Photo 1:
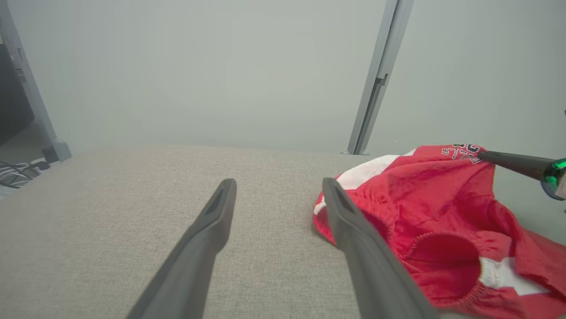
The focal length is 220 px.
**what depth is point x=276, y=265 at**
20.4 cm

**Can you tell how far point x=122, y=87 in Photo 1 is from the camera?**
60.3 cm

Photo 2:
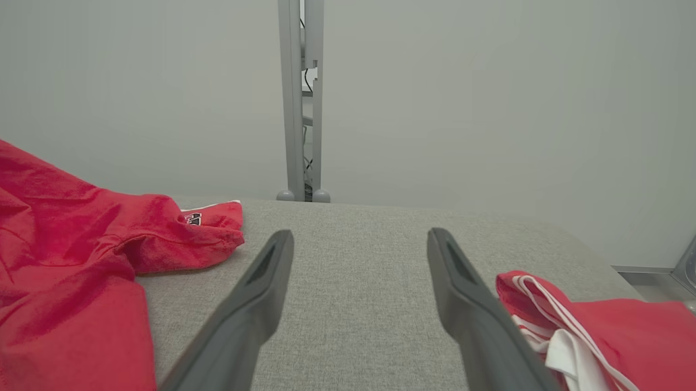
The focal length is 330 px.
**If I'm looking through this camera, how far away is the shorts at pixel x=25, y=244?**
25.2 cm

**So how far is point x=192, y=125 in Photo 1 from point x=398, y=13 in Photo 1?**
67.2 cm

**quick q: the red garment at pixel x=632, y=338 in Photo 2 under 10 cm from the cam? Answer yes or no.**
no

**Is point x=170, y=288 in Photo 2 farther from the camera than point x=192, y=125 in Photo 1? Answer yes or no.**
no

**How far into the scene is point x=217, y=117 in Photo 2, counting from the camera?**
64.7 cm

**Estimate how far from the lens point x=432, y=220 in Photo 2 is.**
38.5 cm

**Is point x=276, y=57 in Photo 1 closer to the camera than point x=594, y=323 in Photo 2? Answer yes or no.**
no

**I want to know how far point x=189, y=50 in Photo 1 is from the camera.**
57.7 cm

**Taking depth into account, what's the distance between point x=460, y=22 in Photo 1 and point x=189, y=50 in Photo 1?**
76.7 cm

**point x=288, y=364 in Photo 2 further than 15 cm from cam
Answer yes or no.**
yes

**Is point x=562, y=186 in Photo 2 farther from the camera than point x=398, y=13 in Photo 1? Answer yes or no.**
yes

